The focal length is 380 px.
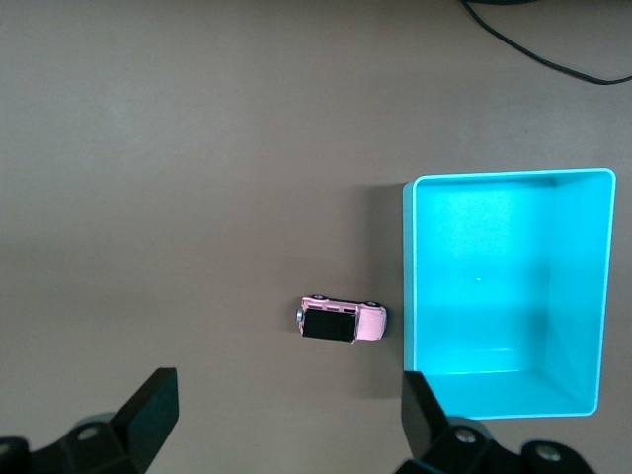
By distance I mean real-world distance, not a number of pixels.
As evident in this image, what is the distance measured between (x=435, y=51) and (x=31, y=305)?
2.280 ft

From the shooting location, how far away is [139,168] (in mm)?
541

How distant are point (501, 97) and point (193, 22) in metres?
0.434

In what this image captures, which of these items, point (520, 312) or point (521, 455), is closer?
point (521, 455)

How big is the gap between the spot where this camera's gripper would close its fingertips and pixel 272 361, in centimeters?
44.8

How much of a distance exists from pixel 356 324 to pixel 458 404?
0.173 meters

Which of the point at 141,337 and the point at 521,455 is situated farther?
the point at 141,337

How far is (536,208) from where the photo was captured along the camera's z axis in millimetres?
549

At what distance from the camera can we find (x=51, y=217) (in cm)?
55.1

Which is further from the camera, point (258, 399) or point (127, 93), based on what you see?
point (258, 399)

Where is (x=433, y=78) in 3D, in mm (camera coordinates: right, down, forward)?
(158, -220, 523)

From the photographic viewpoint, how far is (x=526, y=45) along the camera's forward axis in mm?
516

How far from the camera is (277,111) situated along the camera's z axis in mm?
529

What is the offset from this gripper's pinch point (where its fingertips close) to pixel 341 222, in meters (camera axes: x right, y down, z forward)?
(0.044, -0.083, 0.391)

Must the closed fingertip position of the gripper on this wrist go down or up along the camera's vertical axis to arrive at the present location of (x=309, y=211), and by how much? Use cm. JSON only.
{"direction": "up", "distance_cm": 9.8}

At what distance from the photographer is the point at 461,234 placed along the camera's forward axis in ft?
1.826

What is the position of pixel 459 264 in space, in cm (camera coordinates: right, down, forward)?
(20.9, 3.8, 56.4)

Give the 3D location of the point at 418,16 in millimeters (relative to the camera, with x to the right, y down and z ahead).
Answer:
(134, -300, 510)

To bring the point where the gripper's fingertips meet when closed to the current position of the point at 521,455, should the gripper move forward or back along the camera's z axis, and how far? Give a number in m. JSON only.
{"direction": "back", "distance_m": 0.067}

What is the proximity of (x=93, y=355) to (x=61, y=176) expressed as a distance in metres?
0.275

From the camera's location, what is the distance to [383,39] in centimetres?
51.5

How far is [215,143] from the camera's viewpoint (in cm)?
53.6

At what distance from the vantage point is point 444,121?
0.532 meters

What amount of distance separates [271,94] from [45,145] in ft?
1.074

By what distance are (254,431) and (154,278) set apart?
0.942 ft
